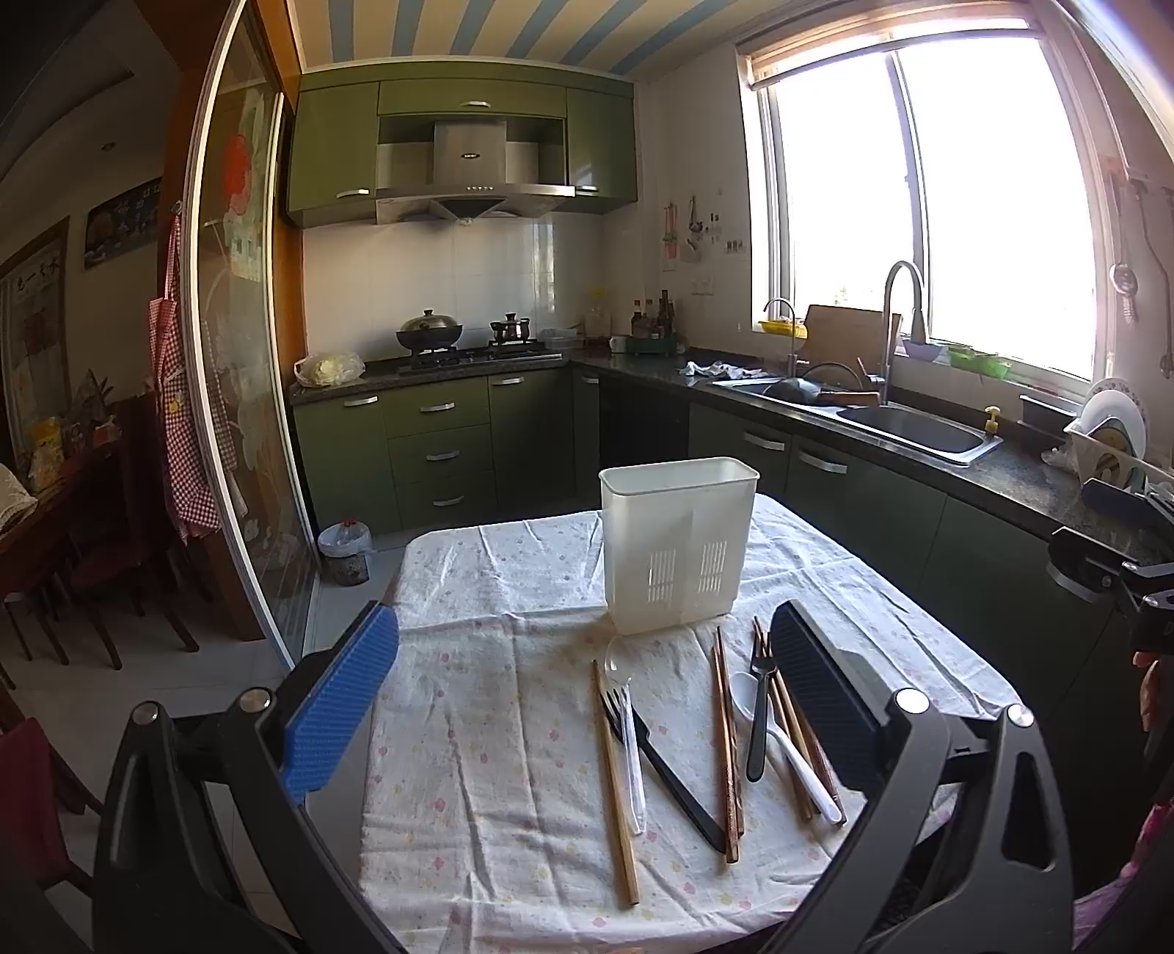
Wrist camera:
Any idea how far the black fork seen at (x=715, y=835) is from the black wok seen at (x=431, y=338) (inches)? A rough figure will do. 82 inches
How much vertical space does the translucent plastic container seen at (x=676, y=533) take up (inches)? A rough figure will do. 6 inches
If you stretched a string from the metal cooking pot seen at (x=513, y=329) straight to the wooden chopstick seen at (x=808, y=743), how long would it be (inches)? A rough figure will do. 85 inches
